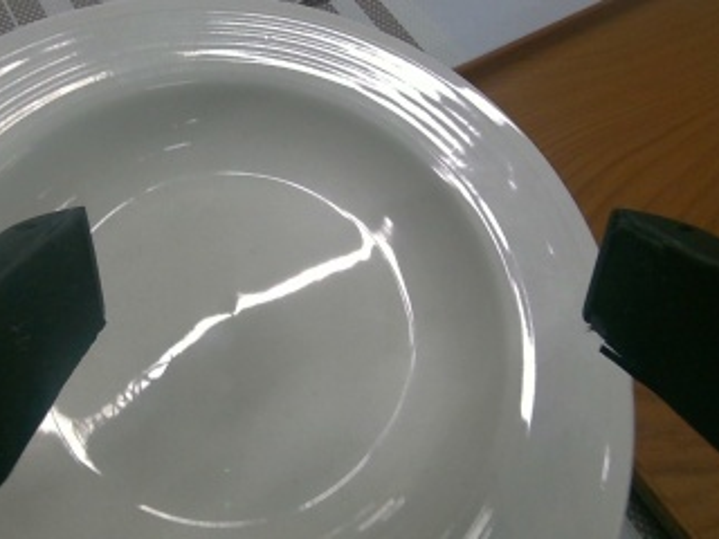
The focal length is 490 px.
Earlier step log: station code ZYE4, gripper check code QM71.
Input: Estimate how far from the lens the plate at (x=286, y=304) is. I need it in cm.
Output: approximately 15.1 cm
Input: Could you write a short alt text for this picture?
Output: A shiny white plate on a table, seen between two dark gripper fingers.
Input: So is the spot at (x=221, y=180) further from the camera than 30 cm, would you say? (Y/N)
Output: N
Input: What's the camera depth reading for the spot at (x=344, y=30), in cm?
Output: approximately 16.8 cm
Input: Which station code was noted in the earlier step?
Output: The station code was ZYE4.
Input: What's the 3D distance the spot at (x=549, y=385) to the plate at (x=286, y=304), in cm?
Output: approximately 7.7 cm
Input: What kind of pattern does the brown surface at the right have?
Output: It has a wood grain pattern.
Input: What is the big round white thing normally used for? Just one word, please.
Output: Eating
